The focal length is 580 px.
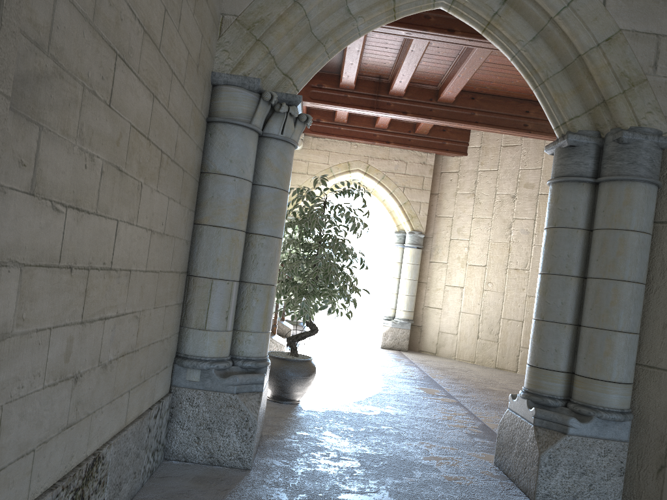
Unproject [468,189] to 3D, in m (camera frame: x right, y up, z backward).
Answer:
(1.94, 1.26, -8.29)

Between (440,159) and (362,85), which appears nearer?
(362,85)

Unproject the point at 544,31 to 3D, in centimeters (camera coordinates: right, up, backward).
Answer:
(101, 117, -276)

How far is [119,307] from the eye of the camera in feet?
5.67

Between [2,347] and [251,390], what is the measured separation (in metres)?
1.62

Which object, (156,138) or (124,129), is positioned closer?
(124,129)

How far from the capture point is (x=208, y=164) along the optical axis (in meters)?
2.57

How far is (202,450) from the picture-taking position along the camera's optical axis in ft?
8.38

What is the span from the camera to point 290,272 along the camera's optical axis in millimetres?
3930

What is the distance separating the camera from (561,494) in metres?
2.62

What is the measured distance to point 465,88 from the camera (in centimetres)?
679

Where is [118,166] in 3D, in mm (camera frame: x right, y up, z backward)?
(-583, 299, -1569)

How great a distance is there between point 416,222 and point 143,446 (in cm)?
675

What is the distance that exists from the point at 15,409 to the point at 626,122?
2673 millimetres

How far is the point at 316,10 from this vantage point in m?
2.67

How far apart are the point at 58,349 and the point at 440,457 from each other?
92.4 inches

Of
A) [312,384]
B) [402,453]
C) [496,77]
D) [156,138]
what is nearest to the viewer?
[156,138]

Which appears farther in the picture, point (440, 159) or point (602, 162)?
point (440, 159)

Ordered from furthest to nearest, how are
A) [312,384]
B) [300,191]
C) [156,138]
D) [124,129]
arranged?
[312,384] → [300,191] → [156,138] → [124,129]

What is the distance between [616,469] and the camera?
8.61 ft

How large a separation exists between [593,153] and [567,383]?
1.12 meters

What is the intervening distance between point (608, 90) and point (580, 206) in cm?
54

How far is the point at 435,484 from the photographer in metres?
2.70
